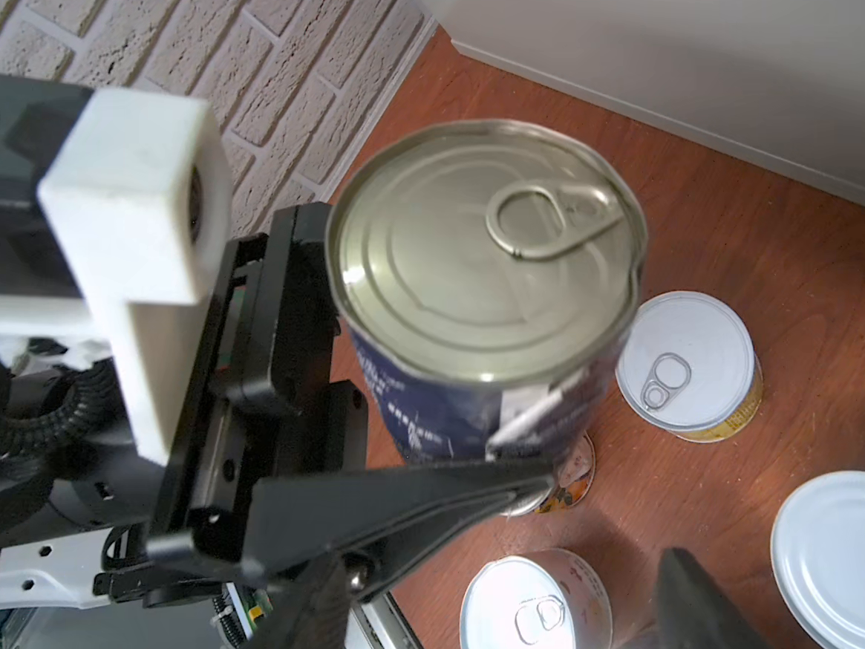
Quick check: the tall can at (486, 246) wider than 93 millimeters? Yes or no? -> no
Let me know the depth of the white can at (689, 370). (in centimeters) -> 27.8
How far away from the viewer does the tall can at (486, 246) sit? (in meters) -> 0.110
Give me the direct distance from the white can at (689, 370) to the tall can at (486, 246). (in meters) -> 0.206
